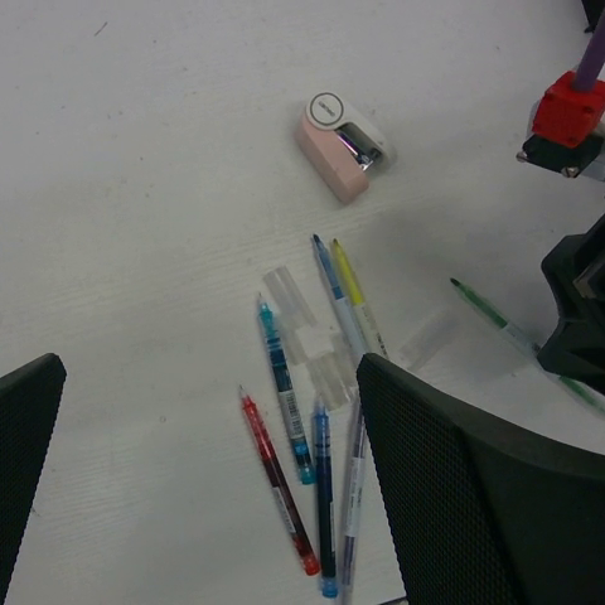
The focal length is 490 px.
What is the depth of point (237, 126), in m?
0.325
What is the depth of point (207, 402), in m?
0.310
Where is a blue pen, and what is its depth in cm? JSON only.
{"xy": [284, 387], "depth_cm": 30.8}
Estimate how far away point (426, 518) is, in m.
0.100
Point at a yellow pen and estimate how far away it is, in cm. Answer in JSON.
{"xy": [363, 314], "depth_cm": 31.5}
